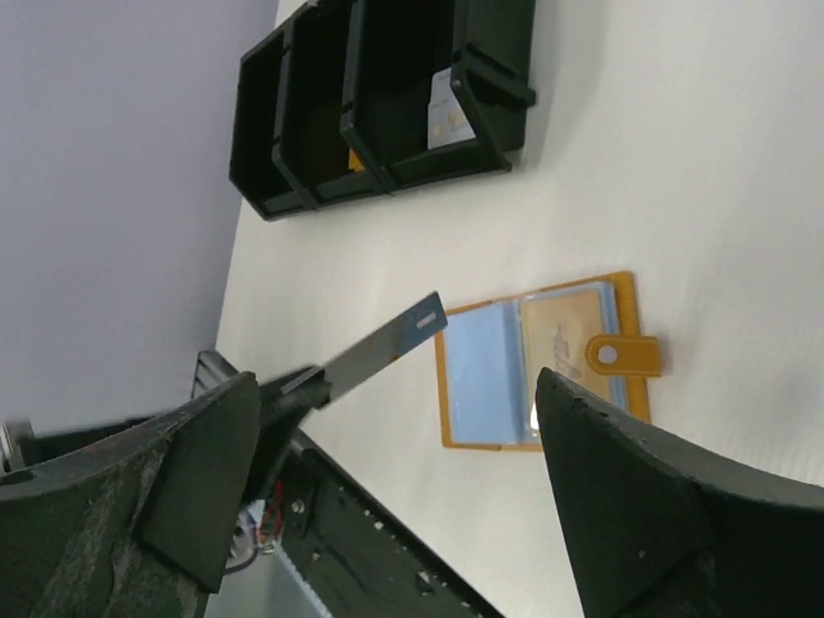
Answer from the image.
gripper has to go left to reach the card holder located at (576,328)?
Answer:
no
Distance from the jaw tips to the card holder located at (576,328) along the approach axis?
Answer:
~10.5 cm
